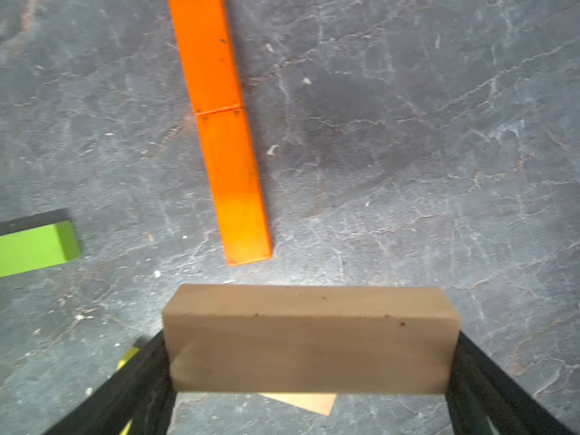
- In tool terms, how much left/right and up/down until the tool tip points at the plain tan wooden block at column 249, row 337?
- About 19 mm left and 15 mm up.
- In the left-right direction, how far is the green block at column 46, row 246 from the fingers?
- Should be 173 mm left.
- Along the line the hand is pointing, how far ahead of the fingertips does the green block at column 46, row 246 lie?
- Looks like 78 mm.
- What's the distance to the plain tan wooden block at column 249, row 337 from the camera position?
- The camera is 82 mm from the plain tan wooden block at column 249, row 337.
